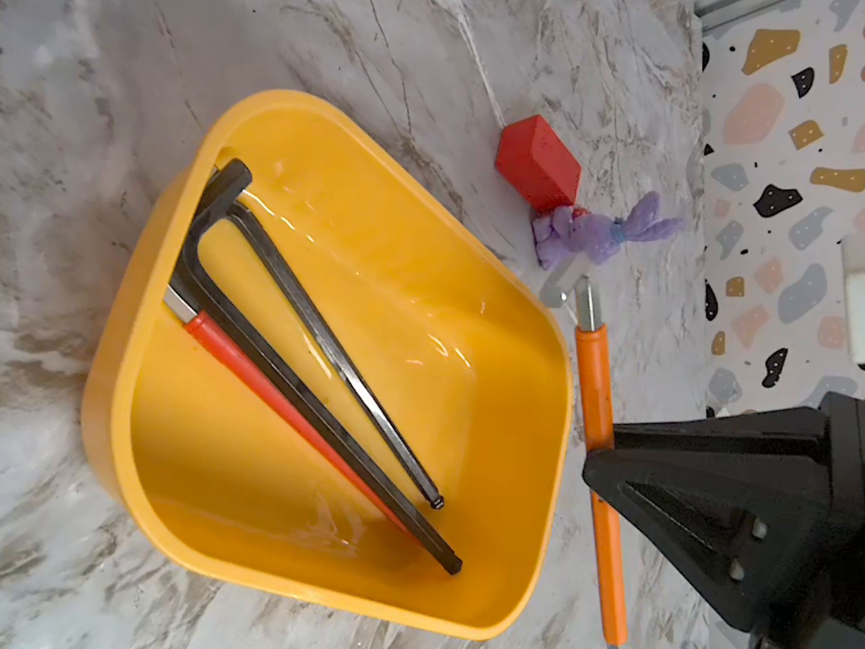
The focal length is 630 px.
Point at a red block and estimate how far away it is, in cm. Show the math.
Location: (534, 161)
Edge pixels: (507, 126), (568, 205)
Size in the image = sqrt((568 - 507)**2 + (205 - 126)**2) = 100 px
Actual size ~ 6.3 cm
Distance = focal length * actual size / size in the image = 630 * 6.3 / 100 = 39.7 cm
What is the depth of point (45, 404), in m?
0.227
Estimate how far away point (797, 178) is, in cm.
64.4
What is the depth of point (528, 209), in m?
0.434
